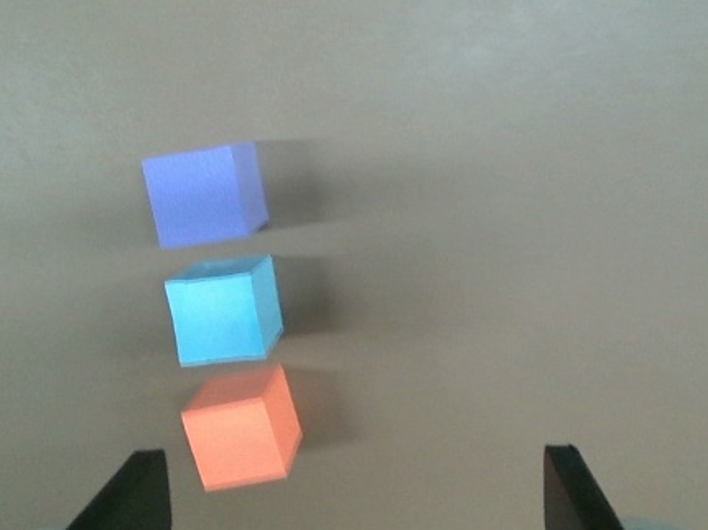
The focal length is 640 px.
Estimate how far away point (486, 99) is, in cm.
45.3
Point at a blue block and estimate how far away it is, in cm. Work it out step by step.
Pixel: (206, 191)
Edges: (198, 151), (213, 242)
Size in the image = sqrt((213 - 198)^2 + (242 - 151)^2) = 92 px
Actual size: about 6.0 cm
Distance = focal length * actual size / size in the image = 640 * 6.0 / 92 = 41.7 cm
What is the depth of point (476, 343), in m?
0.492
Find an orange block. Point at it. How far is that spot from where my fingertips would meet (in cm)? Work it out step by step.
Where the fingertips would meet: at (357, 458), depth: about 16.4 cm
Orange block: at (239, 422), depth: about 44.9 cm
Ahead = object depth - fingertip depth = 44.9 - 16.4 = 28.5 cm
Right of the fingertips: about -10.2 cm
Down from the fingertips: about 7.9 cm
Straight-line distance = sqrt(ahead^2 + right^2 + down^2) = sqrt(28.5^2 + (-10.2)^2 + 7.9^2) = 31.3 cm
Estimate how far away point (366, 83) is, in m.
0.455
